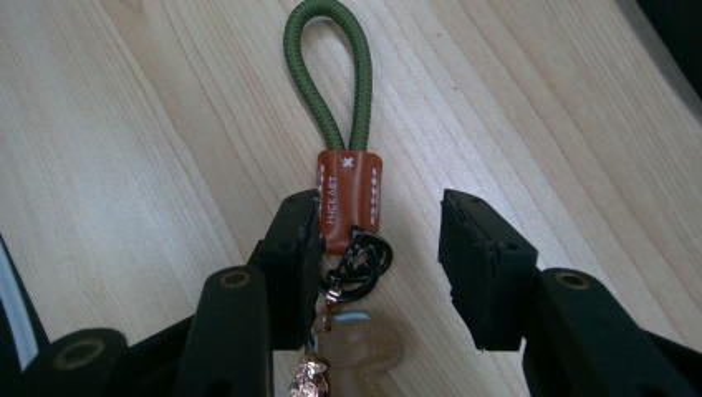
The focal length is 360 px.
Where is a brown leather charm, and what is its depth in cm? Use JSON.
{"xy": [350, 169], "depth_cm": 13.5}
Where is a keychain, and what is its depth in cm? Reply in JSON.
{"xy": [355, 346], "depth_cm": 13.5}
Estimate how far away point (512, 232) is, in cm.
7.7
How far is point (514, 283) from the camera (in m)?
0.071
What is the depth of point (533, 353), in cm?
6.8
